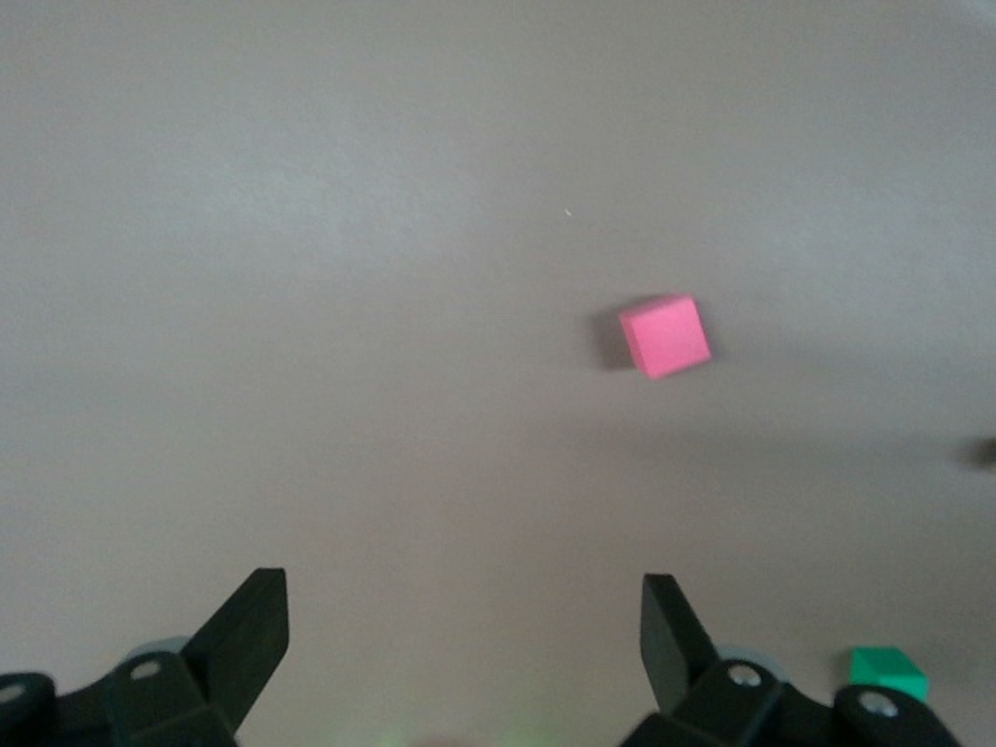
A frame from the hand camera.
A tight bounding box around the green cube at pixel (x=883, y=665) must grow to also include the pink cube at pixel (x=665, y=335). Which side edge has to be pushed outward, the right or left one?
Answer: Left
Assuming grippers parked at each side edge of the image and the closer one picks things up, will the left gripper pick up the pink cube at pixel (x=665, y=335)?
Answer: No
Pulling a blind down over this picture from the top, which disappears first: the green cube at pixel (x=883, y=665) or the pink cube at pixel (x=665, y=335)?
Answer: The pink cube
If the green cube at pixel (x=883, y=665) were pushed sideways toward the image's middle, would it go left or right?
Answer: Left
